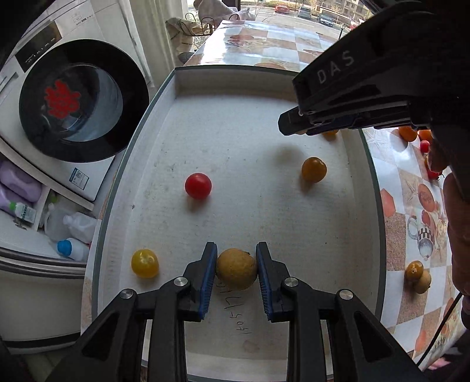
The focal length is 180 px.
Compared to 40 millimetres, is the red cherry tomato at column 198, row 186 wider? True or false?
False
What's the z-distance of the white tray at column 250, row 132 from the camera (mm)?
170 millimetres
